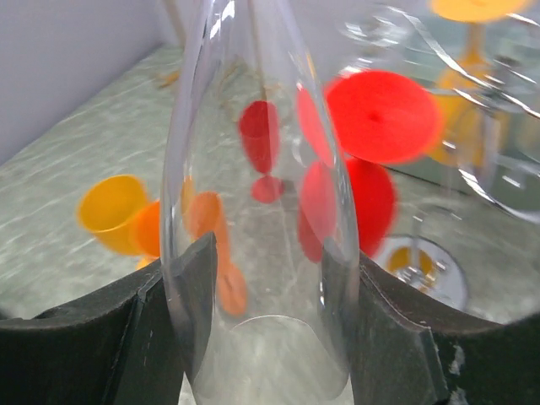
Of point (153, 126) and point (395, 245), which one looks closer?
point (395, 245)

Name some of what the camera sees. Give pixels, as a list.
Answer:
- clear wine glass (256, 126)

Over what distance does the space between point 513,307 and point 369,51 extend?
0.399 metres

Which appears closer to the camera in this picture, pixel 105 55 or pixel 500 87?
pixel 500 87

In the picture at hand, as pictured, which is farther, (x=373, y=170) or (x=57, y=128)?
(x=57, y=128)

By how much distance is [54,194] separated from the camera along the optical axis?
2.272ft

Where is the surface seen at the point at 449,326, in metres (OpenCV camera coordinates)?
(0.032, 0.022, 0.063)

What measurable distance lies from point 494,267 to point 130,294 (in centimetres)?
54.9

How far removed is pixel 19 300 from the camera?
564 mm

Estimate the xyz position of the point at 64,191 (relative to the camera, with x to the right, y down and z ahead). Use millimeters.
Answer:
(-383, -20, 694)

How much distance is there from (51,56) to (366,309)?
36.35 inches

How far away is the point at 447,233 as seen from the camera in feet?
1.796

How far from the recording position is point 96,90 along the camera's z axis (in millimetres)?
908

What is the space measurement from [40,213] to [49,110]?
286 mm

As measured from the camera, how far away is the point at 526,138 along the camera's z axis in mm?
454

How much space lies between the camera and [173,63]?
92.9cm

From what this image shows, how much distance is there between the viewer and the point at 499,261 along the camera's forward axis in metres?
0.509

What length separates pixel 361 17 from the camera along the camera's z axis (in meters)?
0.675
